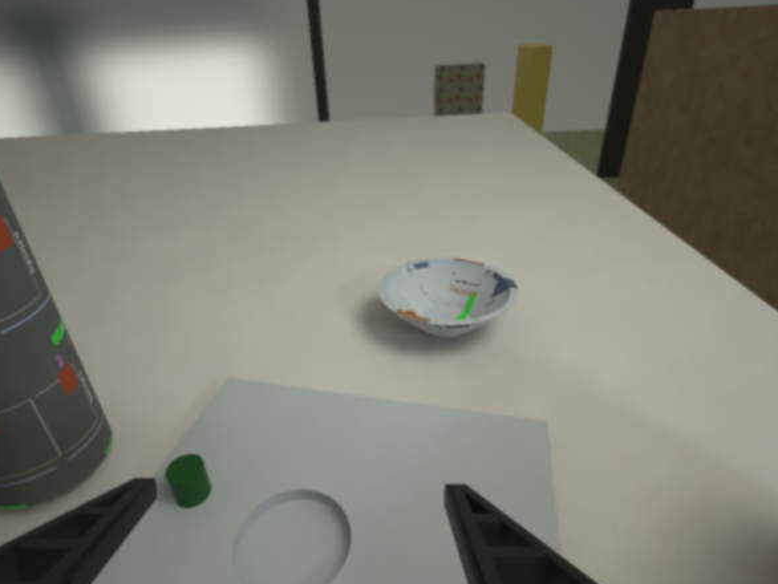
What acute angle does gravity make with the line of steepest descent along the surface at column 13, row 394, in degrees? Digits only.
0
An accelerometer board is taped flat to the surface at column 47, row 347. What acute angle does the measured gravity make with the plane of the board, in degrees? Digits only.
0
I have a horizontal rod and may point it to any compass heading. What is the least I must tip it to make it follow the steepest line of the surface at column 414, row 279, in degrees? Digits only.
46
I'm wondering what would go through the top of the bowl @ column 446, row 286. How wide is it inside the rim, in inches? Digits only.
3.0
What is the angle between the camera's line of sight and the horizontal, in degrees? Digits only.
29
